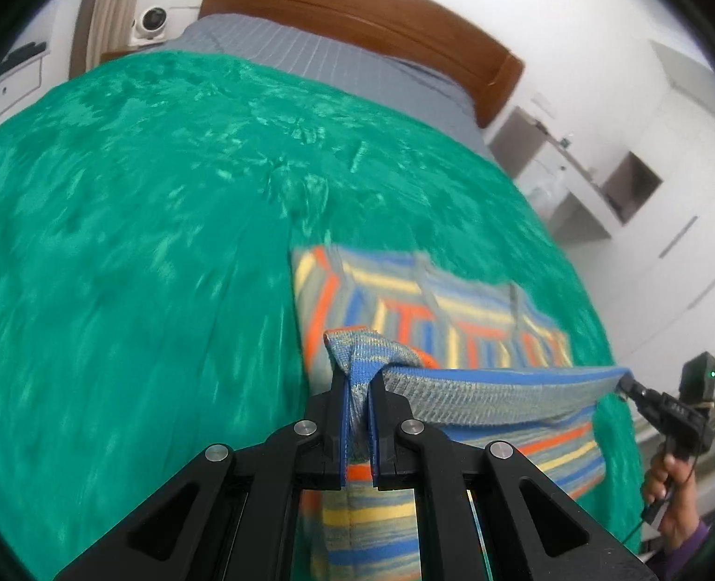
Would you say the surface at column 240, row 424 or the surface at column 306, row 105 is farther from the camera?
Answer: the surface at column 306, row 105
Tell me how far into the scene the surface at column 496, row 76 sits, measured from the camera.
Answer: 114.2 cm
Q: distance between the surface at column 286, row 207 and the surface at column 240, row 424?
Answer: 20.5 cm
